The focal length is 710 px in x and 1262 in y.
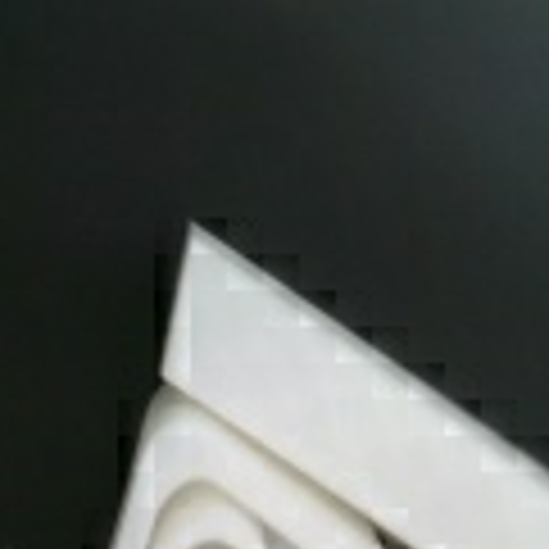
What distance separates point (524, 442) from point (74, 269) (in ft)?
0.44

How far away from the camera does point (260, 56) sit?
7.81 inches

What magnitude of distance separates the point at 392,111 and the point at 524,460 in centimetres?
7.1

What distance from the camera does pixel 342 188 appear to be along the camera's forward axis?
0.20m

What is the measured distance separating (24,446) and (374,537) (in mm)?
95

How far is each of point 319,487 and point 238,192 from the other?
0.05 m

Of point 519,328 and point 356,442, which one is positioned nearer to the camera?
point 356,442

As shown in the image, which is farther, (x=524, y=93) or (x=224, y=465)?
(x=524, y=93)

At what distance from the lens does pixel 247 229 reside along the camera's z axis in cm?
20.1

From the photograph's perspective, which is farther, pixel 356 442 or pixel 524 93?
pixel 524 93

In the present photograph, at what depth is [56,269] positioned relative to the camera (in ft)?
0.64

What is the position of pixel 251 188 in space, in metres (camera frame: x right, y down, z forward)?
(-0.006, -0.014, 0.200)

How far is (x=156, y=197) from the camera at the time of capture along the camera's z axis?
0.20 metres

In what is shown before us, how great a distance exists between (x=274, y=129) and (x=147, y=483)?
6.6 cm

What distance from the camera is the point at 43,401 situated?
7.71 inches

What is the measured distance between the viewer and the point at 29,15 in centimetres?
19.0

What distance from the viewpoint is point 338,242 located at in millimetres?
204

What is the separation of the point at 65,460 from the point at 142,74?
0.208 feet

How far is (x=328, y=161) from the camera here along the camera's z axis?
0.665 feet

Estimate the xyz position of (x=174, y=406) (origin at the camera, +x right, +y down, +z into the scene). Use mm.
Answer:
(-24, 18, 174)

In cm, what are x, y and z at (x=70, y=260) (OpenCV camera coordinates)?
(-5.6, -0.2, 19.5)
